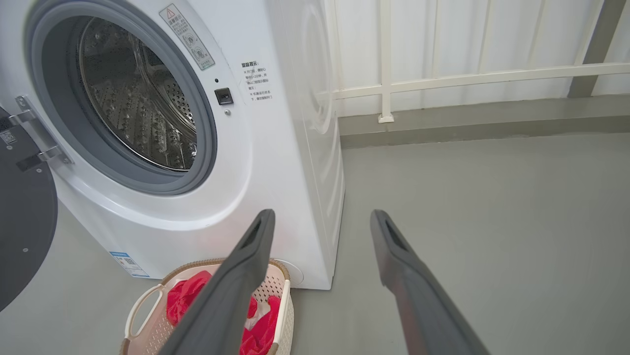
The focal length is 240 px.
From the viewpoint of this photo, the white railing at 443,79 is 1066 mm away.
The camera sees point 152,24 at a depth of 302 mm.
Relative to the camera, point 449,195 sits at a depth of 765 mm.
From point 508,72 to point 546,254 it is 847 mm.
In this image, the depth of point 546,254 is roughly 525 mm.
